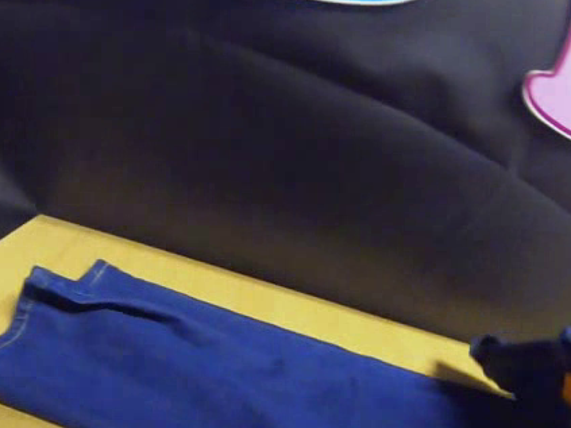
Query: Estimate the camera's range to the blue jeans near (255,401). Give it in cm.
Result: 30.2
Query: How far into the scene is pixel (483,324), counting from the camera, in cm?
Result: 55.4
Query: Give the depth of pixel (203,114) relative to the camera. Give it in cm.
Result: 40.1
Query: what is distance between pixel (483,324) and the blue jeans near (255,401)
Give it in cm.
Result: 39.8
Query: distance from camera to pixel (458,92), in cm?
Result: 37.3
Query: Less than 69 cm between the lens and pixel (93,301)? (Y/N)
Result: Y.
